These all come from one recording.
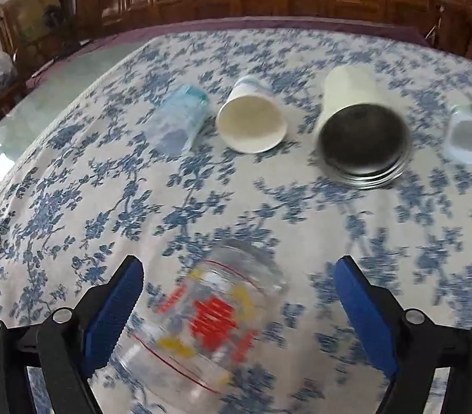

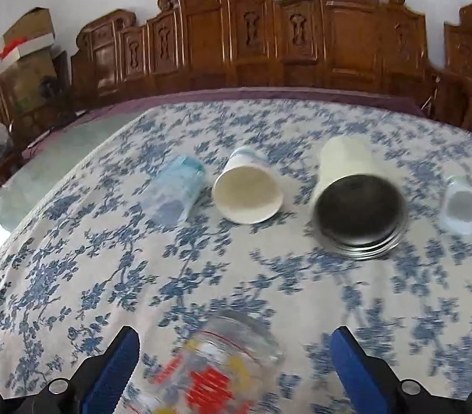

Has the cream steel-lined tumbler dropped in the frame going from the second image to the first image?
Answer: no
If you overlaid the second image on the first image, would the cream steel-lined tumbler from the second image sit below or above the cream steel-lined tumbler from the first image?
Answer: below
